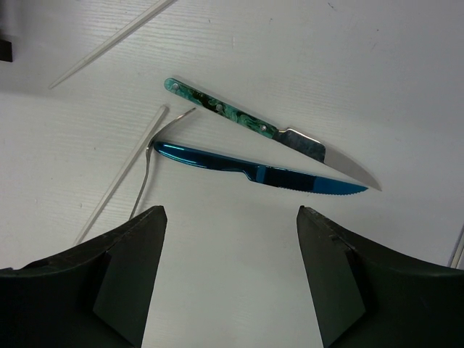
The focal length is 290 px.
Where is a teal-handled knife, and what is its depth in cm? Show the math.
Pixel: (320, 151)
Endpoints: (166, 79), (373, 177)
Size in the image = √((373 - 166)² + (177 - 79)²) = 229 px
True size ≈ 22.3 cm
Distance = focal length × true size / size in the image = 290 × 22.3 / 229 = 28.2 cm
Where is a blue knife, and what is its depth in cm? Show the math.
Pixel: (270, 175)
Endpoints: (156, 150), (351, 193)
Size in the image = √((351 - 156)² + (193 - 150)²) = 200 px
True size ≈ 20.1 cm
Distance = focal length × true size / size in the image = 290 × 20.1 / 200 = 29.1 cm
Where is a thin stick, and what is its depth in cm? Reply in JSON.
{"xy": [123, 32], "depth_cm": 26.6}
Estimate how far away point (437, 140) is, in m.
0.269
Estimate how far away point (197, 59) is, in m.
0.269
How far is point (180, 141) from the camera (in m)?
0.288
